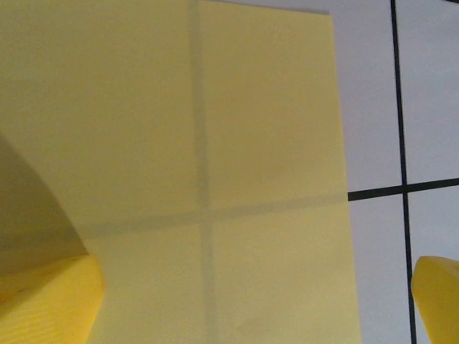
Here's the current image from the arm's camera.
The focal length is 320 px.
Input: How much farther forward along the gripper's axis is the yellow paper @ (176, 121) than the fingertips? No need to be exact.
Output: 3 cm
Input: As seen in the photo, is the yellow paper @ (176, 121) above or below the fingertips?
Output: above
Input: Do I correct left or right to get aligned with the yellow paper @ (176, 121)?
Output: left
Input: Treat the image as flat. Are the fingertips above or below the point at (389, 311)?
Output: above
